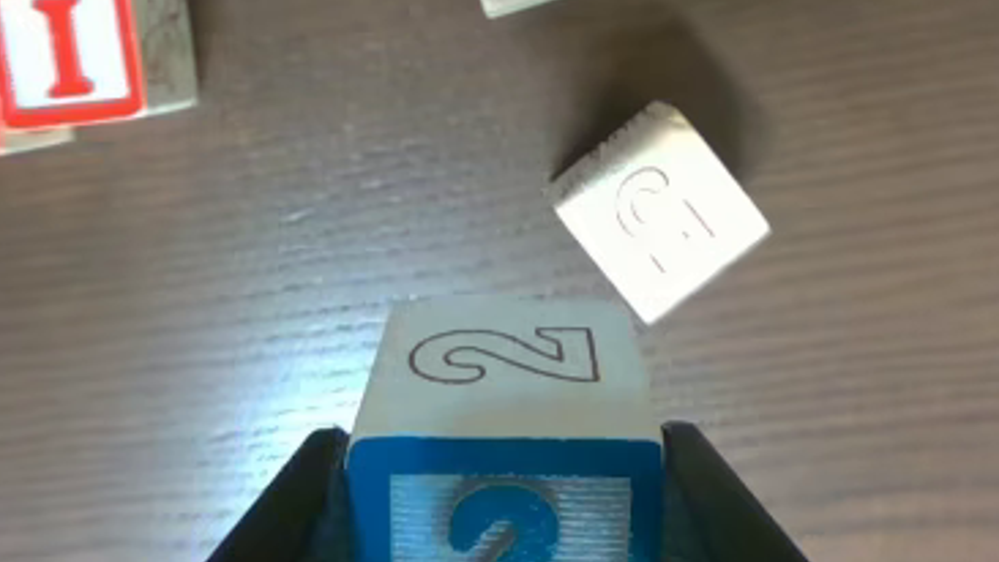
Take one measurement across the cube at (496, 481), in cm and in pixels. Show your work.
Real size ≈ 2.9 cm
Edge pixels: (348, 481), (661, 481)
Apparent size = 661 − 348 = 313 px
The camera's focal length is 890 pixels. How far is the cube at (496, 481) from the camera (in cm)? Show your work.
Depth = focal length × real size / apparent size = 890 × 2.9 / 313 = 8.2 cm
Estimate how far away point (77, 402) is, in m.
0.21
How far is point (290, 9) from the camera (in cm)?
19.5
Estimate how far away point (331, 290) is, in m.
0.20
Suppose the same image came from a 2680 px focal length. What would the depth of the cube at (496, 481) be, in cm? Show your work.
Depth = focal length × real size / apparent size = 2680 × 2.9 / 313 = 24.8 cm
